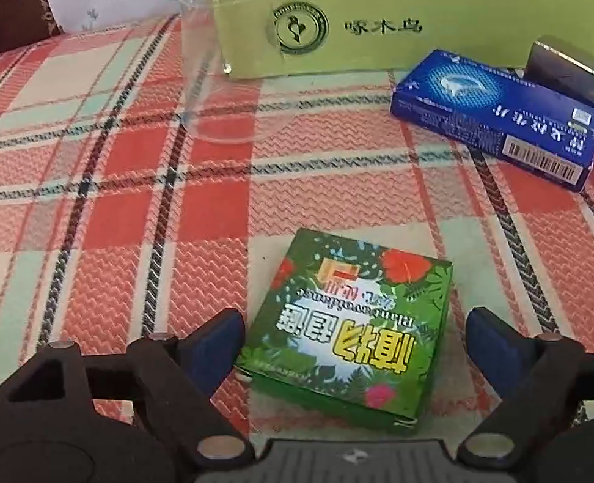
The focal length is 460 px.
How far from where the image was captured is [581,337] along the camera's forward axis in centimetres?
14.6

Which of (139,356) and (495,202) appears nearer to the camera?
(139,356)

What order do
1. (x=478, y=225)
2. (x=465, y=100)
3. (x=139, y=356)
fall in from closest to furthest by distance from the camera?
(x=139, y=356) → (x=478, y=225) → (x=465, y=100)

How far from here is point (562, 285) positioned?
0.161 meters

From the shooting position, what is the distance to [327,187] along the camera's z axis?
0.207m

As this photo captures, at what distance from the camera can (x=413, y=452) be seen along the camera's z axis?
0.062m

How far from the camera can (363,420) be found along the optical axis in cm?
12.8

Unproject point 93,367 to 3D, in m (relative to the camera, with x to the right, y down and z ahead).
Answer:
(-0.045, 0.028, 0.091)

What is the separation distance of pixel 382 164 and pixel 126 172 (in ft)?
0.435

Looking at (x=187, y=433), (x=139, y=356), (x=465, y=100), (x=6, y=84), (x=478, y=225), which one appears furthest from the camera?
(x=6, y=84)

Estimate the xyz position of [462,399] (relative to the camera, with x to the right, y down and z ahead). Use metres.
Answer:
(0.054, 0.054, 0.139)

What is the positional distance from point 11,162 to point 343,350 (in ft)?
0.784

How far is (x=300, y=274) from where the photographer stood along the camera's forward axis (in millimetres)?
148

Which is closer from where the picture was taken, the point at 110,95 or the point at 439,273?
the point at 439,273

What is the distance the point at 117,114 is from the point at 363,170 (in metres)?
0.158

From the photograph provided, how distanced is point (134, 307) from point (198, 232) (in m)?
0.044

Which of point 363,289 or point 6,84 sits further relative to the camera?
point 6,84

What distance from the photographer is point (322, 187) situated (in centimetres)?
20.8

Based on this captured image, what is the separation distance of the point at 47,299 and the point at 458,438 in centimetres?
17.5

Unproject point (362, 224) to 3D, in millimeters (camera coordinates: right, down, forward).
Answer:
(28, -7, 192)

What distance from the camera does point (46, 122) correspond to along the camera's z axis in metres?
0.265

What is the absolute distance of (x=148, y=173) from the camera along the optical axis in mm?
225

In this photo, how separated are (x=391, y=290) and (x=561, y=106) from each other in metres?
0.153
